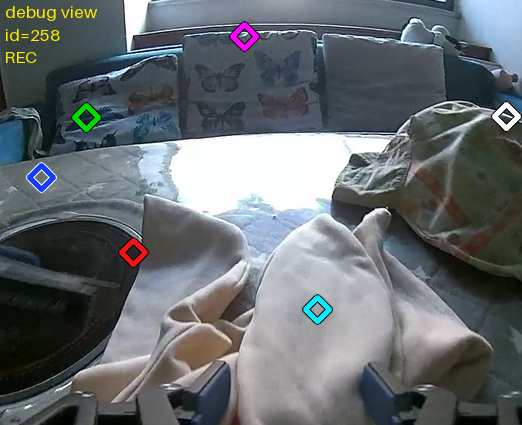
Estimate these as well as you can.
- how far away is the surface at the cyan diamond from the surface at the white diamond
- 13.0 inches
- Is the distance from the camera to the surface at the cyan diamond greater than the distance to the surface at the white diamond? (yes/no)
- no
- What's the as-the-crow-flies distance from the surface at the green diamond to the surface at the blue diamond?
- 50.9 inches
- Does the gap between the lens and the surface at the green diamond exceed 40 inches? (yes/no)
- yes
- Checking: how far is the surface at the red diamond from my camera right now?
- 13.4 inches
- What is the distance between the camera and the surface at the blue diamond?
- 20.6 inches
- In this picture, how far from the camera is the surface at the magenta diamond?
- 66.5 inches
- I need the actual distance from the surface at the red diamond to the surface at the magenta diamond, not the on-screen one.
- 62.8 inches
